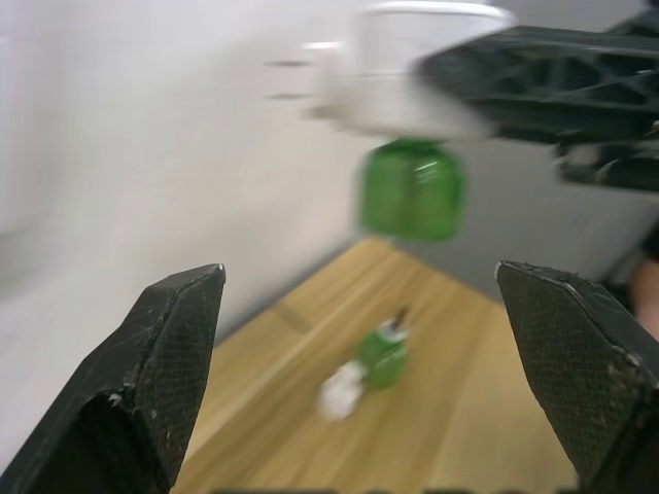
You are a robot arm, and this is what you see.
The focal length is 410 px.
By my estimate, the green bottle near [411, 189] is 14 cm from the camera.
Out of the point at [461, 55] and the point at [317, 291], the one further from the camera is the point at [317, 291].
The point at [407, 114] is at a depth of 13 cm.
